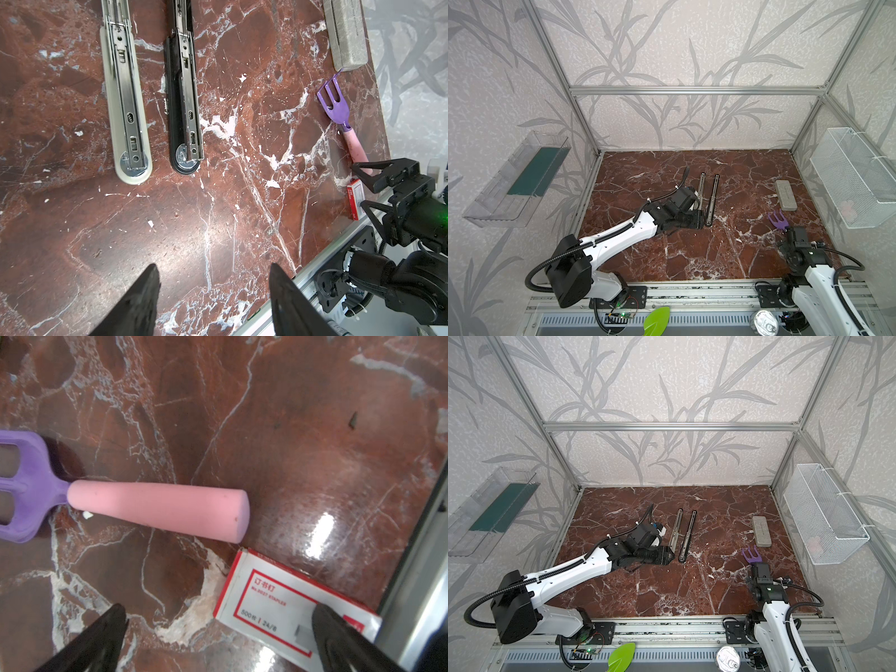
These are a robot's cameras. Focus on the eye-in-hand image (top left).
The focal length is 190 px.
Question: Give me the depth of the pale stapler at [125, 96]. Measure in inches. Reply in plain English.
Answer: The pale stapler at [125, 96] is at a depth of 7.0 inches.

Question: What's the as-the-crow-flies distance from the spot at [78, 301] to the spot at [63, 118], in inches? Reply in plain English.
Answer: The segment joining the spot at [78, 301] and the spot at [63, 118] has a length of 6.5 inches.

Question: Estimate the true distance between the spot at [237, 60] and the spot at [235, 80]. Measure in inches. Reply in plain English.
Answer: The straight-line distance between the spot at [237, 60] and the spot at [235, 80] is 1.2 inches.

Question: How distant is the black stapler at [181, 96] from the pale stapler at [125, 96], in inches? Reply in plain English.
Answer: The distance of the pale stapler at [125, 96] from the black stapler at [181, 96] is about 2.3 inches.

